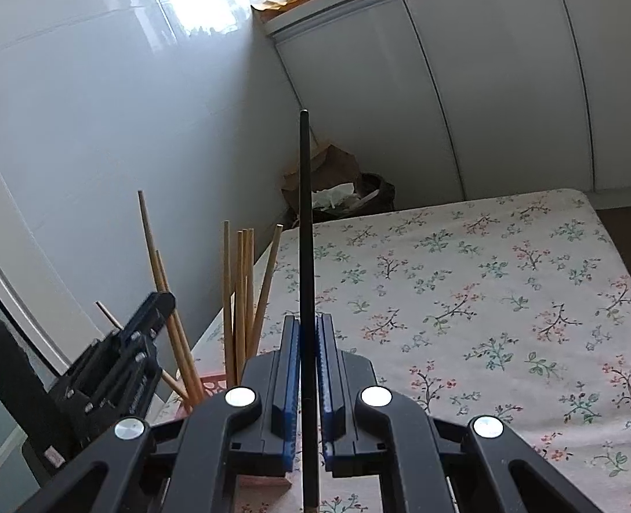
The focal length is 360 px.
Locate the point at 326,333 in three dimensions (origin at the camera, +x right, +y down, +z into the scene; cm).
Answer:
(0.3, 2.4, 10.9)

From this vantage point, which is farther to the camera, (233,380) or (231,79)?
(231,79)

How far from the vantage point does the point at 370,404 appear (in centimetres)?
7.3

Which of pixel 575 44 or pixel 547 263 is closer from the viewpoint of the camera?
pixel 547 263

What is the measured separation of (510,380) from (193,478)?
12.46 inches

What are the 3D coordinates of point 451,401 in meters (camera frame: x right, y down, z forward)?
(0.126, 0.135, 0.297)

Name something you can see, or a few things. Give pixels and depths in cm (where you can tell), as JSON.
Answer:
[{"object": "black chopstick", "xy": [306, 263]}, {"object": "floral tablecloth", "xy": [518, 310], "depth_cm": 34.3}]

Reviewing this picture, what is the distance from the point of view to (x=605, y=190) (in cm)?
73.6

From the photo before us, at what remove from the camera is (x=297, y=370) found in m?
0.094

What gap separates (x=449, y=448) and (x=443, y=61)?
906mm

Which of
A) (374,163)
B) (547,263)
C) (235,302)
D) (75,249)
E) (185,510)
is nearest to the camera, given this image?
(185,510)

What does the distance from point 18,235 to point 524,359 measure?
1.769 ft

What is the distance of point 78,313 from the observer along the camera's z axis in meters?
0.353

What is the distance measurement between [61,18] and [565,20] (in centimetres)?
104.5

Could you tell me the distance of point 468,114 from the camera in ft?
2.635

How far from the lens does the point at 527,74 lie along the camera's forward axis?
673mm

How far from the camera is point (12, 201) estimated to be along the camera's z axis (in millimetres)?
288

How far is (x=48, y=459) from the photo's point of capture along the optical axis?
126 millimetres
